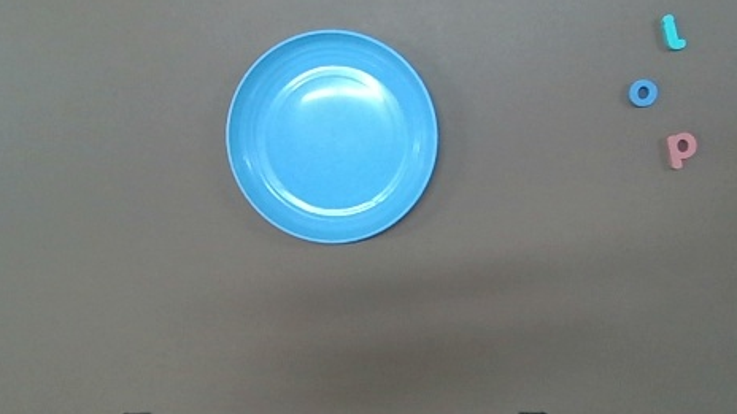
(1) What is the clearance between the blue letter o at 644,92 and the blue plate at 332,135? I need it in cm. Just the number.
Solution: 17.9
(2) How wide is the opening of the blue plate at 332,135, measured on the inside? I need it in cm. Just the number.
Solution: 18.5
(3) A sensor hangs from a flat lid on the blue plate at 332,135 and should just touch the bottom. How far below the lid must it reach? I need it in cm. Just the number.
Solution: 1.5
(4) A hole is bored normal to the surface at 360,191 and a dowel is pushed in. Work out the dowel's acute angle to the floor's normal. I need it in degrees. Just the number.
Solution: 3
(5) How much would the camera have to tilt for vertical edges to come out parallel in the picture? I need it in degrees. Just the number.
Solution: 81
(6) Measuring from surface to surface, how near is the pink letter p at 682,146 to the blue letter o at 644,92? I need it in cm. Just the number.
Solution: 3.5
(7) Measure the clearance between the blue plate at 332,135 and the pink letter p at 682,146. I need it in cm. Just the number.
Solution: 21.2
